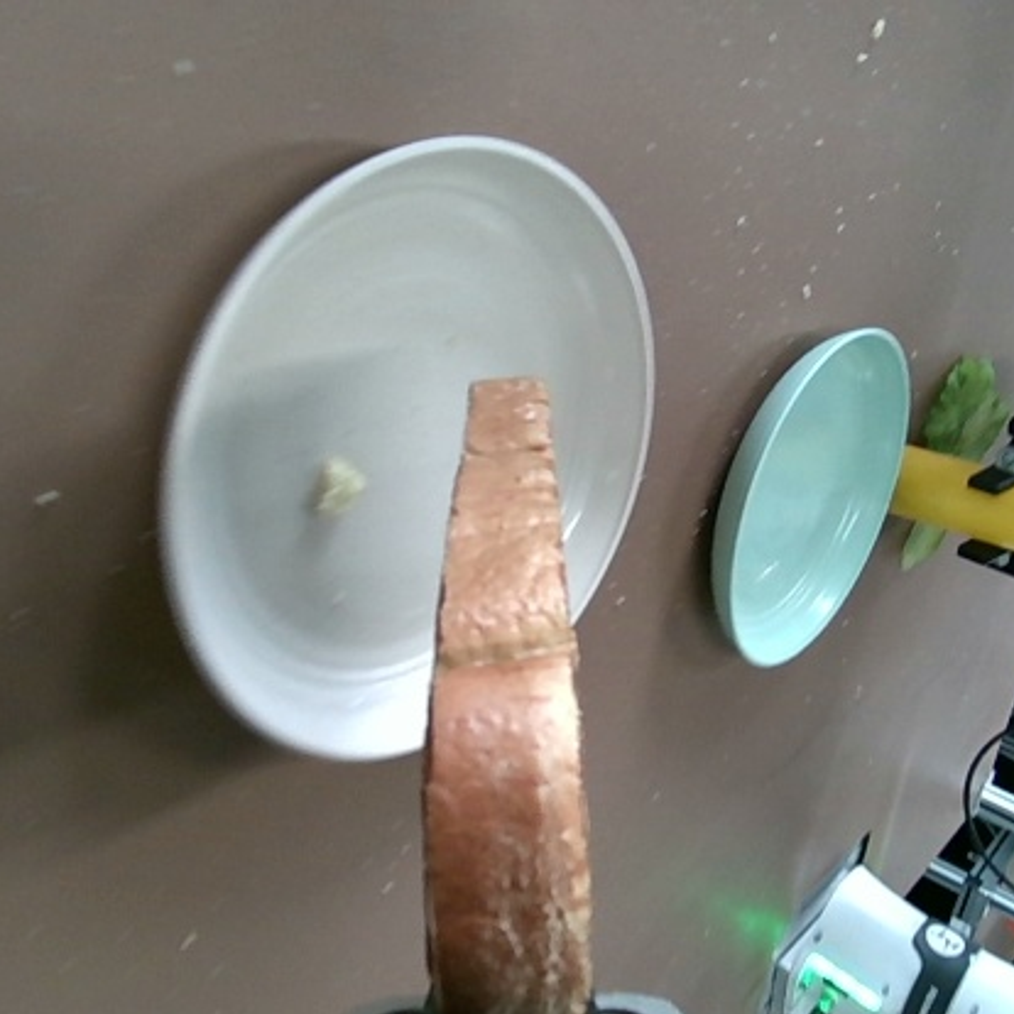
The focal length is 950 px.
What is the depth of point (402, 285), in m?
0.285
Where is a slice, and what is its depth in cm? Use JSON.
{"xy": [510, 809], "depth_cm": 9.8}
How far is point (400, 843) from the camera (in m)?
0.395
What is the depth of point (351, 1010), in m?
0.409
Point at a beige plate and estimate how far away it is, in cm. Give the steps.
Position in the image: (395, 295)
Edge pixels: (305, 750), (507, 144)
Span in the image = √((507 - 305)² + (750 - 144)²) = 639 px
Actual span ≈ 19.1 cm
Distance from the camera = focal length × actual span / span in the image = 950 × 19.1 / 639 = 28.4 cm
